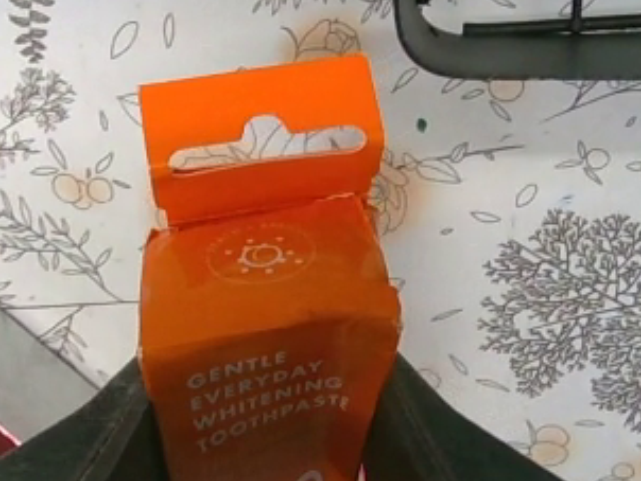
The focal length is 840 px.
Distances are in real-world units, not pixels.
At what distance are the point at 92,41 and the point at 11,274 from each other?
0.270 ft

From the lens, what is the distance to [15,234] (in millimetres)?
257

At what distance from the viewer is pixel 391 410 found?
109 millimetres

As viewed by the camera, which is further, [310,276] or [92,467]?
[310,276]

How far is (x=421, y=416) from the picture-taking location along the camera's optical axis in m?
0.104

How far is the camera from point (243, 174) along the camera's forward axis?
0.126 m

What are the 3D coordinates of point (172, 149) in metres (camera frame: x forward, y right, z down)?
(0.126, -0.022, -0.014)

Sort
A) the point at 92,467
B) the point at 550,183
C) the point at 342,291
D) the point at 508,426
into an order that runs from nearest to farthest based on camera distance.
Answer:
the point at 92,467, the point at 342,291, the point at 550,183, the point at 508,426

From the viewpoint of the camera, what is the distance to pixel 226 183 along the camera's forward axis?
0.127 m

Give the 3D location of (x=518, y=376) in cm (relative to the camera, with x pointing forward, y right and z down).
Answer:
(24.8, 5.8, 4.0)

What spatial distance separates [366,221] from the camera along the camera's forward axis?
0.423 feet

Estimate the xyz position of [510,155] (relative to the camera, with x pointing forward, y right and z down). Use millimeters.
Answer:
(223, 50, -22)

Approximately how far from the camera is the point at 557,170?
8.76 inches

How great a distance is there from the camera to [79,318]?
265mm

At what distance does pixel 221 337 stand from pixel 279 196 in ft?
0.093

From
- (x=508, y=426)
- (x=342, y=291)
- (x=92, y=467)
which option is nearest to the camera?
(x=92, y=467)

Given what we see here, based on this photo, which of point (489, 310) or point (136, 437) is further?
point (489, 310)

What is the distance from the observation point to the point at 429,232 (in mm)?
235

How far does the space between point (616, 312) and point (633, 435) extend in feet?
0.135

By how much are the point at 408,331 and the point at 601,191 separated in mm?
67
